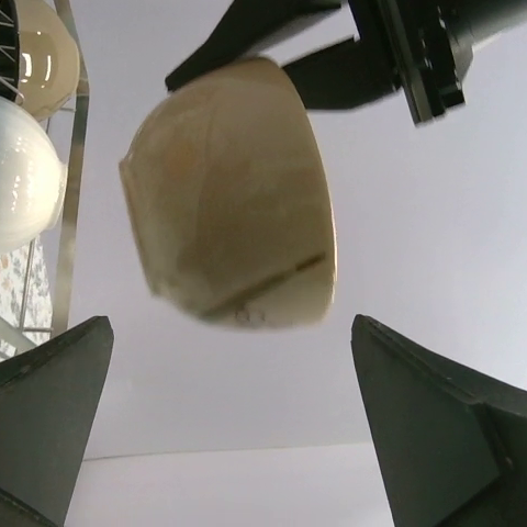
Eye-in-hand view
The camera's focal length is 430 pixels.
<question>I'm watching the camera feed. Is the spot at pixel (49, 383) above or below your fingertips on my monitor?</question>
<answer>In the frame, the spot at pixel (49, 383) is below the fingertips.</answer>
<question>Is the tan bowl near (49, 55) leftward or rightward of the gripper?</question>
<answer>Left for the tan bowl near (49, 55).</answer>
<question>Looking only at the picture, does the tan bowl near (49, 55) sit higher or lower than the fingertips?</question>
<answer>In the picture, the tan bowl near (49, 55) appears higher than the fingertips.</answer>
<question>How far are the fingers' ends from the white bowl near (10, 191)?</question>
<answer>That's about 20 centimetres.</answer>
